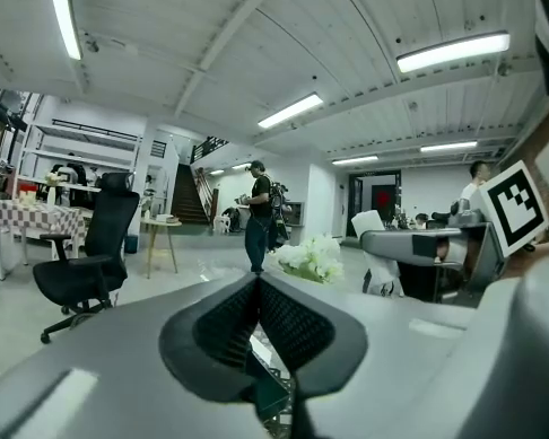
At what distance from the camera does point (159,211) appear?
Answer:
Approx. 4700 mm.
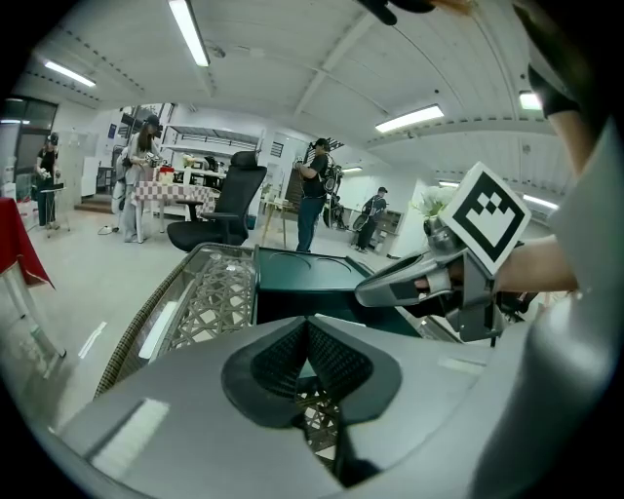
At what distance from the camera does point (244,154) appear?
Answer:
Approx. 1072 mm.
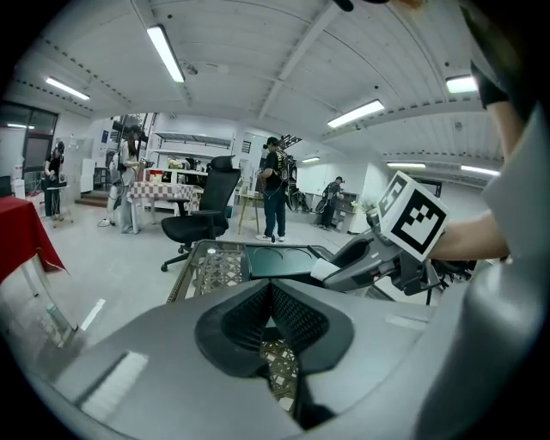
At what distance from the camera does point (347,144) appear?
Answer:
Approx. 3483 mm.
